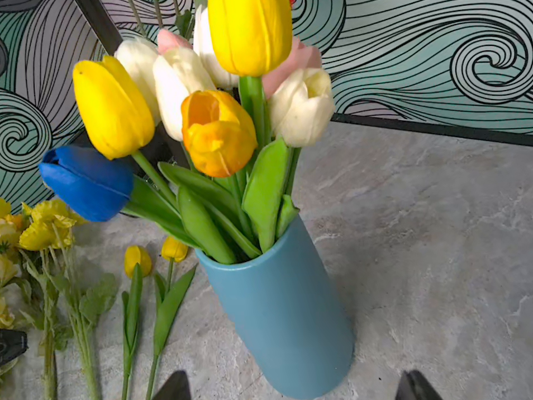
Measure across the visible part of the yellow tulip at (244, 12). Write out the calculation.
Physical size ≈ 3.2 cm
Endpoints: (207, 15), (290, 10)
Apparent size = √((290 − 207)² + (15 − 10)²) = 83 px
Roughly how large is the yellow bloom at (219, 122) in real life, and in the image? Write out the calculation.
Physical size ≈ 3.6 cm
Endpoints: (218, 90), (221, 177)
Apparent size = √((221 − 218)² + (177 − 90)²) = 87 px
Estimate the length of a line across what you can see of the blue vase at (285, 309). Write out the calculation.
Physical size ≈ 8.3 cm
Endpoints: (238, 333), (333, 286)
Apparent size = √((333 − 238)² + (333 − 286)²) = 106 px
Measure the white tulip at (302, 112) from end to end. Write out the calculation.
Physical size ≈ 3.4 cm
Endpoints: (295, 71), (309, 145)
Apparent size = √((309 − 295)² + (145 − 71)²) = 75 px
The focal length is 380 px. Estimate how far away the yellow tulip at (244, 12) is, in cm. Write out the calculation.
Depth = focal length × physical size / apparent size = 380 × 3.2 / 83 = 14.7 cm
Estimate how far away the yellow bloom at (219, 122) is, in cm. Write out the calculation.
Depth = focal length × physical size / apparent size = 380 × 3.6 / 87 = 15.7 cm
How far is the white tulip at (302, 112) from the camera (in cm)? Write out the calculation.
Depth = focal length × physical size / apparent size = 380 × 3.4 / 75 = 17.2 cm
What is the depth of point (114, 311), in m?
0.507
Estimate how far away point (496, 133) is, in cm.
56.2
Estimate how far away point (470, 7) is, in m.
0.477
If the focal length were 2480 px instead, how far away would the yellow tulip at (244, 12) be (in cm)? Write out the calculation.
Depth = focal length × physical size / apparent size = 2480 × 3.2 / 83 = 95.6 cm
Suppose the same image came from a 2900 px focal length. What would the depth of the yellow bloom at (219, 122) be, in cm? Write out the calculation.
Depth = focal length × physical size / apparent size = 2900 × 3.6 / 87 = 120.0 cm
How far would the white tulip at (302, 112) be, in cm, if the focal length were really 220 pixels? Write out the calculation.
Depth = focal length × physical size / apparent size = 220 × 3.4 / 75 = 10.0 cm
